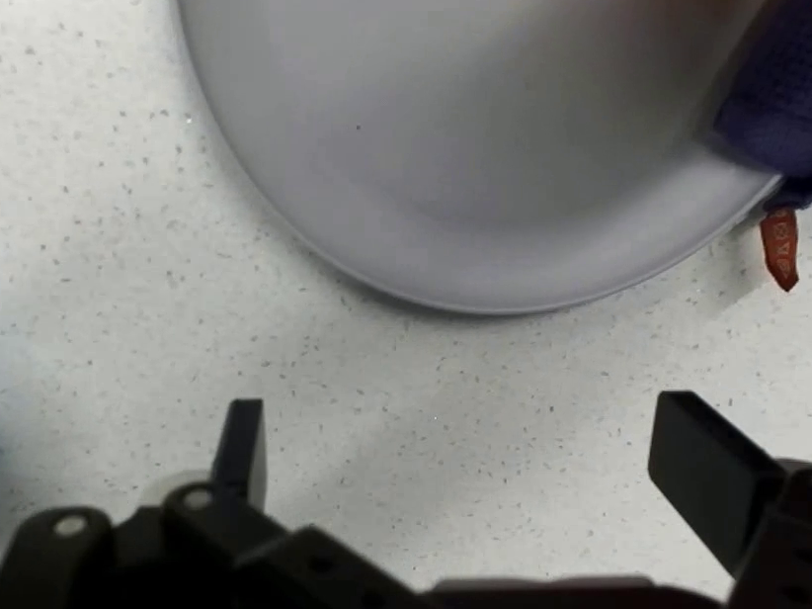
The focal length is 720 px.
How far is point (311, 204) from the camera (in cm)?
29.0
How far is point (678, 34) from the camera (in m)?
0.28
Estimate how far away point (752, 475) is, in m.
0.12
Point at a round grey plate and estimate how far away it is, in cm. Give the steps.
Pixel: (463, 134)
Opposite edges: (236, 154), (721, 154)
Apparent size = 721 - 236 = 485 px
Real size ~ 20.0 cm
Distance = focal length * real size / apparent size = 720 * 20.0 / 485 = 29.7 cm
